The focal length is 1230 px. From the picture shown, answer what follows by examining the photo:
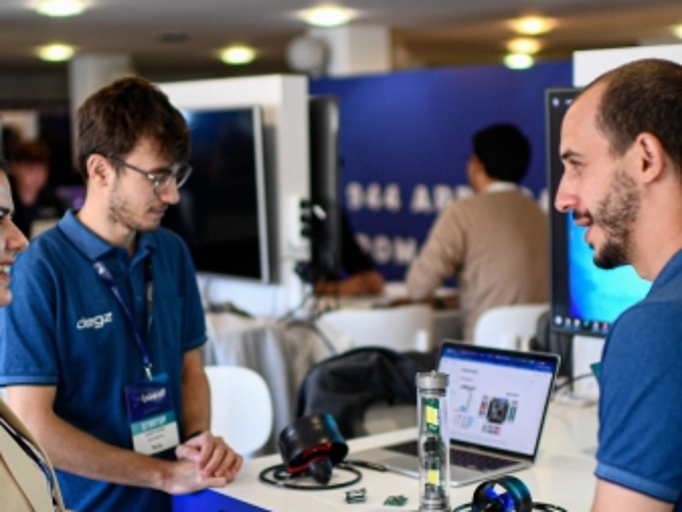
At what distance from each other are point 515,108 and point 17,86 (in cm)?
849

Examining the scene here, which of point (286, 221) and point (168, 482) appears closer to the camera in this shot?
point (168, 482)

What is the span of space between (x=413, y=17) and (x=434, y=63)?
489 centimetres

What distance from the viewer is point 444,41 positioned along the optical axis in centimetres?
1064

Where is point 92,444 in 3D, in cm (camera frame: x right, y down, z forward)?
(-44, 33, 215)

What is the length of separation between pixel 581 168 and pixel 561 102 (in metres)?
1.42

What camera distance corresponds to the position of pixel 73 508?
2.27m

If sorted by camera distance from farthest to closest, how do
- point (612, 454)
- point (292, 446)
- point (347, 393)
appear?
1. point (347, 393)
2. point (292, 446)
3. point (612, 454)

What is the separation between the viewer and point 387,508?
83.0 inches

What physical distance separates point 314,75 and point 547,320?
5624mm

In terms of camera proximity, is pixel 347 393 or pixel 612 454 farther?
pixel 347 393

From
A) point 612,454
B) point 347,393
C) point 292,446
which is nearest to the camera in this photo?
point 612,454

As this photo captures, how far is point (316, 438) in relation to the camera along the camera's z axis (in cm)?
224

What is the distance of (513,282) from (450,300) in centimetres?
87

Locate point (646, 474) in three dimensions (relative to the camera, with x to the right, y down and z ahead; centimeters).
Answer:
(33, 23, 132)

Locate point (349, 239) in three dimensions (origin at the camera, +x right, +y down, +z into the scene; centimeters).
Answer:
(4, -7, 541)

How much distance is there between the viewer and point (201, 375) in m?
2.53

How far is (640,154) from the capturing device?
1.43 m

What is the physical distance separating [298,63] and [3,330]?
7270 millimetres

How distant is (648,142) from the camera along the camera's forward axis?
1427mm

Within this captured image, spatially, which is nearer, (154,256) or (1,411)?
(1,411)

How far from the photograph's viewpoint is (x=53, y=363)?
2.17 metres

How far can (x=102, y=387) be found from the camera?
224 cm
